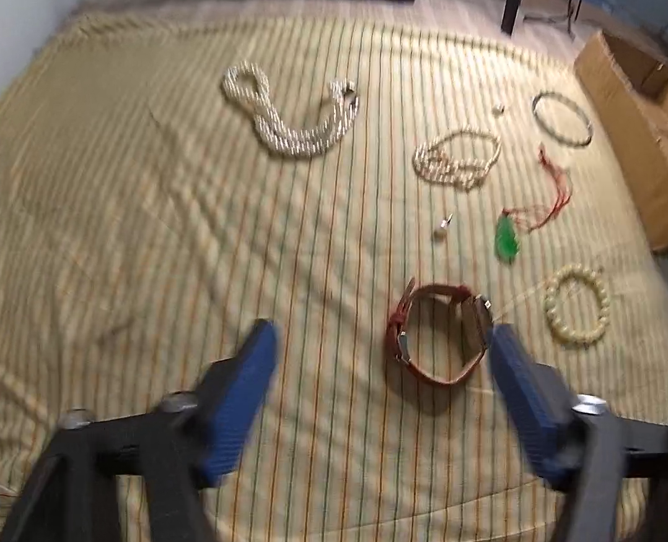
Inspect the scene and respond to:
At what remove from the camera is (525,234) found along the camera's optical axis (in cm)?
24.5

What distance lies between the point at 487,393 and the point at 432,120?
20.6 cm

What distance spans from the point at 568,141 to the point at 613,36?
181 mm

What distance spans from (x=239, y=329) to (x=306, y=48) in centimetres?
24.2

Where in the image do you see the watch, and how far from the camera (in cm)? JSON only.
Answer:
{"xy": [437, 335], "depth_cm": 21.8}

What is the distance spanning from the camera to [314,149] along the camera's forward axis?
0.249 m

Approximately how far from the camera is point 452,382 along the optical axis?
0.192 m

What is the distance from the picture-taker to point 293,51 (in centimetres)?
28.9

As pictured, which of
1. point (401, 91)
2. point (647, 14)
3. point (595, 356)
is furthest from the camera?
point (647, 14)

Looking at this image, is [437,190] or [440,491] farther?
[437,190]

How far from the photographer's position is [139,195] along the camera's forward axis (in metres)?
0.227

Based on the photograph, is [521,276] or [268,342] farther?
[521,276]

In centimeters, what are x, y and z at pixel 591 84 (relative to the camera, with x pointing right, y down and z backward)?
(27.5, -19.7, -30.6)

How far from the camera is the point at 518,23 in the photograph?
36.9cm

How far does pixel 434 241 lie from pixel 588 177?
0.567 ft

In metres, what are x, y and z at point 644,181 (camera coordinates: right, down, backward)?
(0.272, -0.072, -0.248)

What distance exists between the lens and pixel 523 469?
0.188 meters

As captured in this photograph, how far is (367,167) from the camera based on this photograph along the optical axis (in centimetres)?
25.3
